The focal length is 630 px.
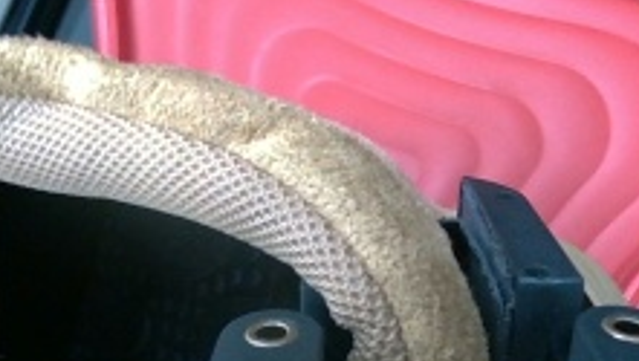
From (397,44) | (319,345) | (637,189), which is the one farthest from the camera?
(397,44)

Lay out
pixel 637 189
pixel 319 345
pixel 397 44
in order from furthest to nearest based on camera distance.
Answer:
pixel 397 44
pixel 637 189
pixel 319 345

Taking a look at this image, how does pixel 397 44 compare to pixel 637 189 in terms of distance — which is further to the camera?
pixel 397 44

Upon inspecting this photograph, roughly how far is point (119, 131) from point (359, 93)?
193 millimetres

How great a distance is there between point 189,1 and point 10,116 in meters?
0.210

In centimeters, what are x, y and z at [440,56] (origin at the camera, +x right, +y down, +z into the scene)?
(5.2, -5.2, 26.9)

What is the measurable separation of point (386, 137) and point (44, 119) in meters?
0.188

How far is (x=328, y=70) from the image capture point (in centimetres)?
27.6

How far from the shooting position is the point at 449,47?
0.882ft

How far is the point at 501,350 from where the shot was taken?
8.3 cm

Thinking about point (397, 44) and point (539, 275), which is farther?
point (397, 44)

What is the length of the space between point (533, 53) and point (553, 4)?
22 mm

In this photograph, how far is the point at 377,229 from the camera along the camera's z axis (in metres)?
0.081

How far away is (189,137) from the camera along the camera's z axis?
0.084 metres

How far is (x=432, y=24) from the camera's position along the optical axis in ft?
0.888

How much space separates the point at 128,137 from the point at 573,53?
223 mm

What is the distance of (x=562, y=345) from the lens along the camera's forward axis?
0.262ft

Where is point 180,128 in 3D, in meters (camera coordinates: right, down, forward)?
(-0.018, -0.007, 0.084)

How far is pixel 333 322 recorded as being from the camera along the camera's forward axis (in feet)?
0.275

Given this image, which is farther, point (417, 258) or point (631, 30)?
point (631, 30)

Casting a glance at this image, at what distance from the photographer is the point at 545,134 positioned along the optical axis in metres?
0.255

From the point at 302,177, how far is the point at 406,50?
0.662 ft

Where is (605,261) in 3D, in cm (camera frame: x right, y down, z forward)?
(11.3, 3.2, 23.7)
